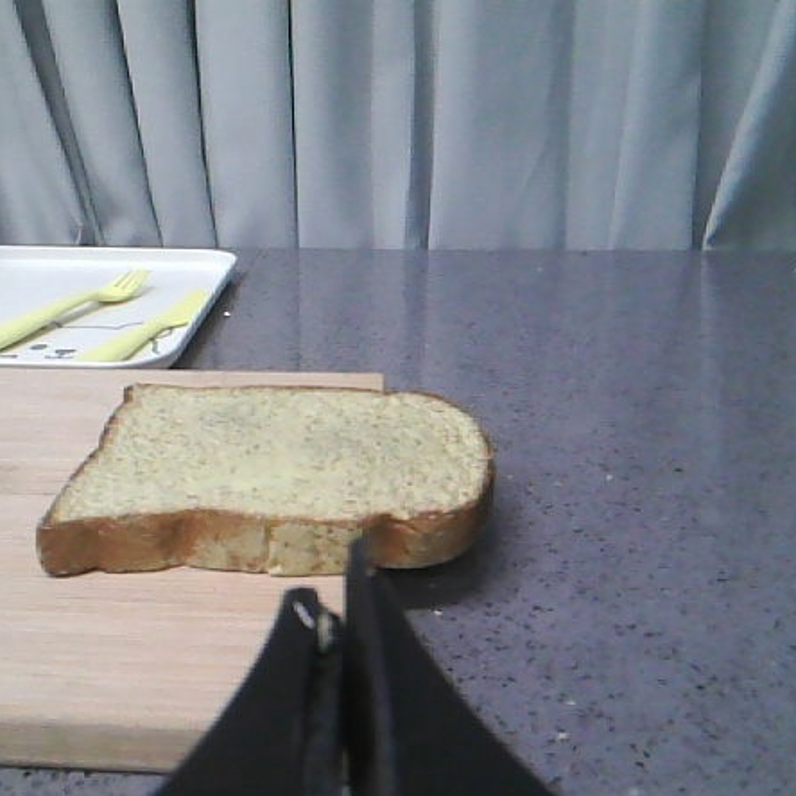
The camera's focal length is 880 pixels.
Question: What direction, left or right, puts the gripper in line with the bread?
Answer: Left.

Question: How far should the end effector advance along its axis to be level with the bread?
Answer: Approx. 16.8 cm.

